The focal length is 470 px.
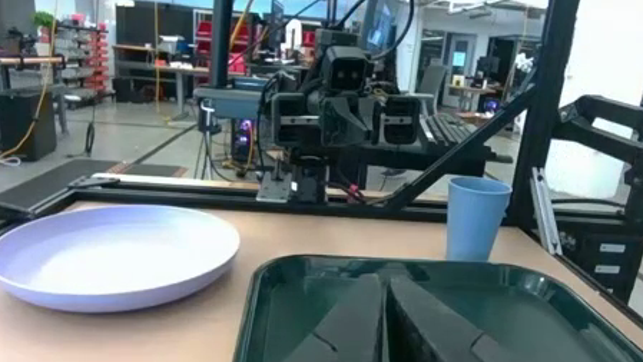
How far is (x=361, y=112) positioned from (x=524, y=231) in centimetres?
53.2

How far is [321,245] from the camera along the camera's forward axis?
0.725 meters

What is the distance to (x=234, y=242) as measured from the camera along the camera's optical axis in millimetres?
595

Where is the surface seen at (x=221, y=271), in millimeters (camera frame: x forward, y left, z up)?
(533, 115, -104)

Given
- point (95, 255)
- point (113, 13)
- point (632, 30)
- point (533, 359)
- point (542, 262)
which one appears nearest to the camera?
point (533, 359)

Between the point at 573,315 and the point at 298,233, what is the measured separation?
414 mm

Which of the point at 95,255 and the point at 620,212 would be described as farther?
the point at 620,212

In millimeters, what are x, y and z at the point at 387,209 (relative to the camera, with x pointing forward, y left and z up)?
(899, -129, -57)

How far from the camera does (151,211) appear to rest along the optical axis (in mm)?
699

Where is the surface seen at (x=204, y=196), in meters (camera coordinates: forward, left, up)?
(0.884, 0.220, -0.031)

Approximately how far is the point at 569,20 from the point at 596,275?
1.626 feet

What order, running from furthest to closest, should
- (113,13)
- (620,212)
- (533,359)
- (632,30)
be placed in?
(113,13), (632,30), (620,212), (533,359)

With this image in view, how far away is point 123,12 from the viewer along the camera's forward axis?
5299 mm

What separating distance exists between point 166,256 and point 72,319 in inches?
6.62

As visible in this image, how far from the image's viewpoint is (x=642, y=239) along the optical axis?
0.881 m

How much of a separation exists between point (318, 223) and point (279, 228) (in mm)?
74

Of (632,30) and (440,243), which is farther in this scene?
(632,30)

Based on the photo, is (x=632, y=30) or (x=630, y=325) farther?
(x=632, y=30)

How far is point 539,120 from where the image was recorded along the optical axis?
2.789 feet

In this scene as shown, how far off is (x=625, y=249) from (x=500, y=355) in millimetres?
1011

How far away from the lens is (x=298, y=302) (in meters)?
0.509

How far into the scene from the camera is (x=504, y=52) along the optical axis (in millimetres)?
4587

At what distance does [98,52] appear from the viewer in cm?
533.0
